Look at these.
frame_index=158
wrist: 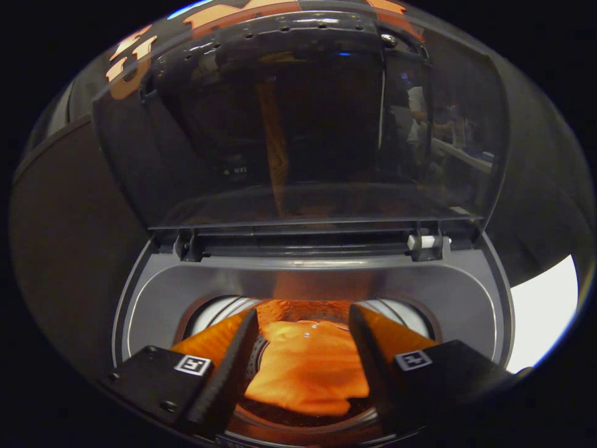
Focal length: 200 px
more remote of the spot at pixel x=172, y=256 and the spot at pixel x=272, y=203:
The spot at pixel x=172, y=256.
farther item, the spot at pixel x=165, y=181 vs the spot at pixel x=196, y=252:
The spot at pixel x=196, y=252.
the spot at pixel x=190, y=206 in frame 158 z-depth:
179 mm.
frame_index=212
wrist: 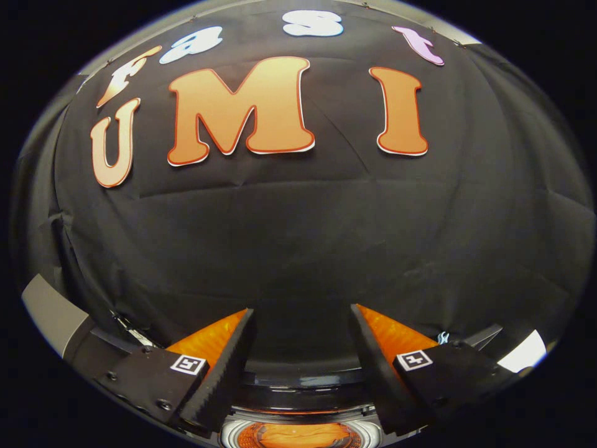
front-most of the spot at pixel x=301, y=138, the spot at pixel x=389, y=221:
The spot at pixel x=301, y=138.
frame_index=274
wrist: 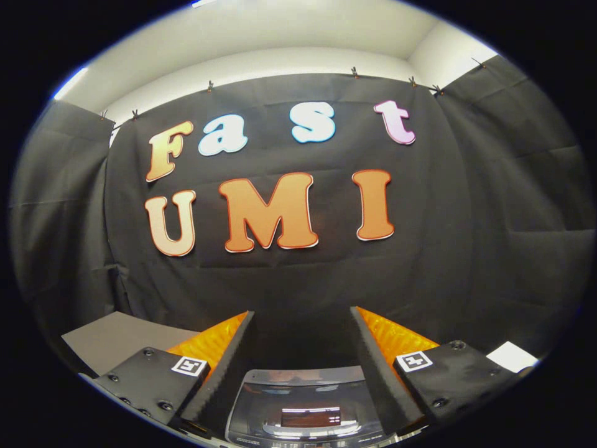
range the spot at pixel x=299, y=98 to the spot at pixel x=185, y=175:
691 mm.
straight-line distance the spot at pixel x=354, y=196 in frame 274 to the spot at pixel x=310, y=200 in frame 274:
176 mm.
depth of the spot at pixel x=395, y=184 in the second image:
457 mm.
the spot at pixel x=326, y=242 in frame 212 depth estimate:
506 mm.
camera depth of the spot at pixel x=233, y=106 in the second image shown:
386 mm.
